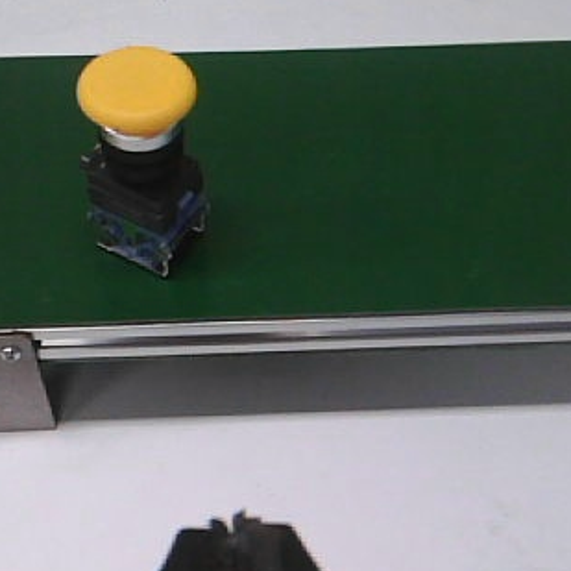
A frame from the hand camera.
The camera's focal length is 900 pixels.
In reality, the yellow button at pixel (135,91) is 1.5 inches wide.
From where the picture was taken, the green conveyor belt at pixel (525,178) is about 14.6 inches away.
